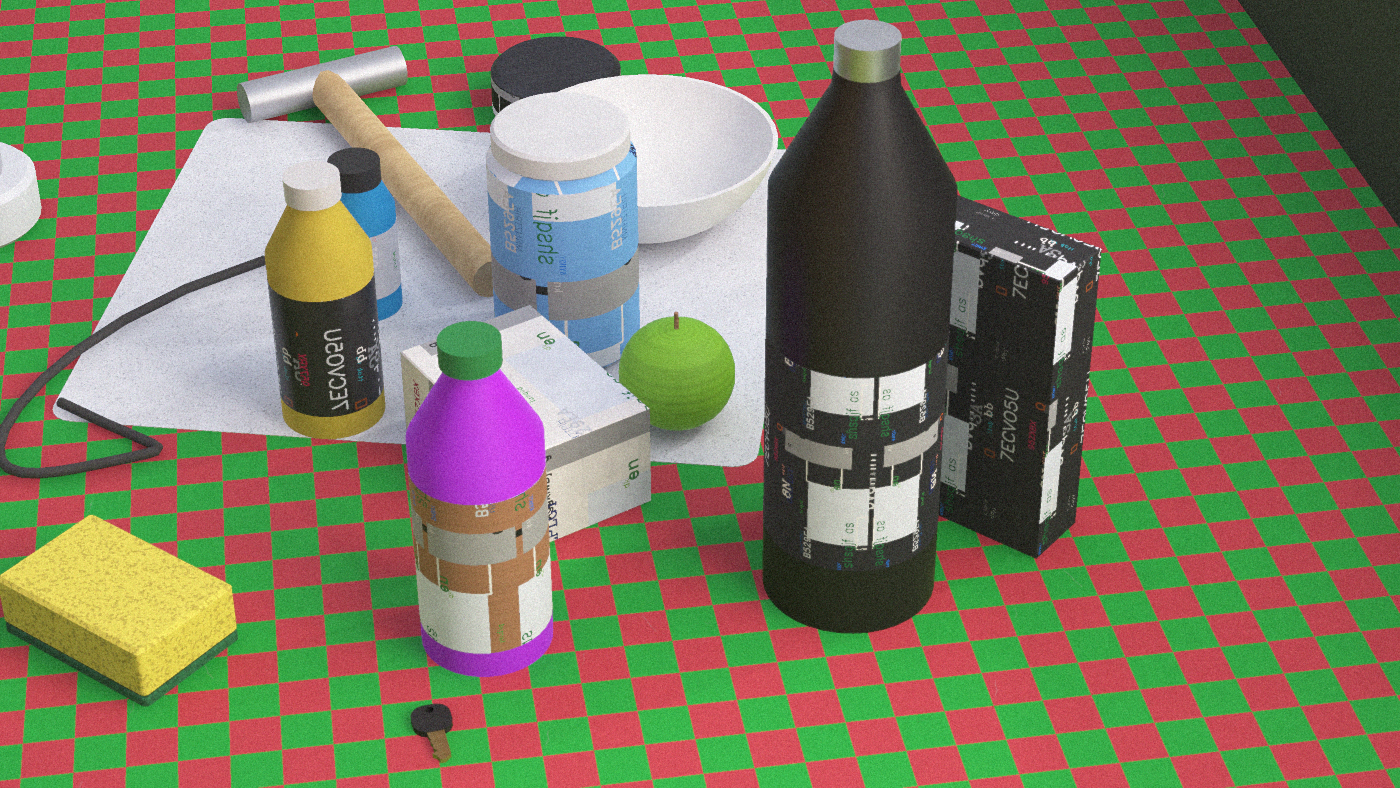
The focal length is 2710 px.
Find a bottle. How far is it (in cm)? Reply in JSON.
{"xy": [479, 512], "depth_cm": 126.8}
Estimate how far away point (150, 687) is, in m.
1.304
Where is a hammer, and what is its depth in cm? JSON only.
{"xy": [368, 131], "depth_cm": 171.7}
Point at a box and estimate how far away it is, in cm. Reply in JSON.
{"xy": [1016, 377], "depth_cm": 134.9}
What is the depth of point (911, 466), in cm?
130.3
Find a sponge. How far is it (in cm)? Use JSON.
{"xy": [118, 609], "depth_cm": 131.4}
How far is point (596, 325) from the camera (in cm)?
151.6
